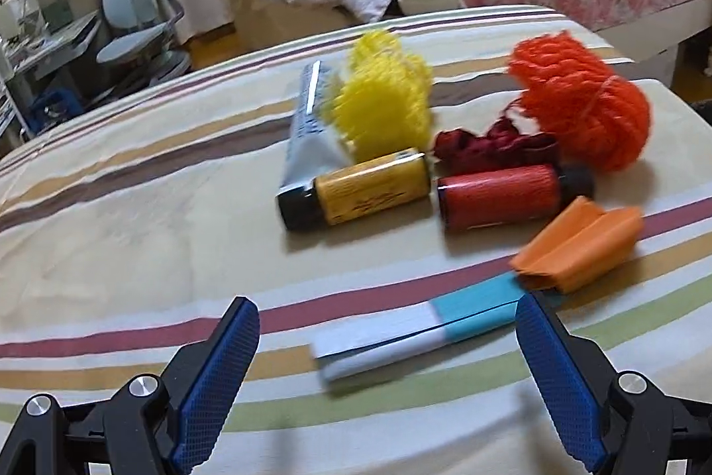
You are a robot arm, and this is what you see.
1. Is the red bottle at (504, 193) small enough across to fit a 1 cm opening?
No
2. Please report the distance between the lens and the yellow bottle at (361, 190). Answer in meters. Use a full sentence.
The yellow bottle at (361, 190) appears at a camera distance of 0.179 m.
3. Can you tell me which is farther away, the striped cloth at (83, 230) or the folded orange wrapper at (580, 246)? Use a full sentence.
As for the striped cloth at (83, 230) and the folded orange wrapper at (580, 246), the farther away is the striped cloth.
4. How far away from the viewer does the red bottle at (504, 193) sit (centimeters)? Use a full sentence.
The distance between the lens and the red bottle at (504, 193) is 16.0 cm.
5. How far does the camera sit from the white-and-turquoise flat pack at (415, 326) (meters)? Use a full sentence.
The camera is separated from the white-and-turquoise flat pack at (415, 326) by 0.135 m.
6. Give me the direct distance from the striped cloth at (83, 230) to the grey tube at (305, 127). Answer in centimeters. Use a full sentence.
Going straight from the striped cloth at (83, 230) to the grey tube at (305, 127) covers 17.2 cm.
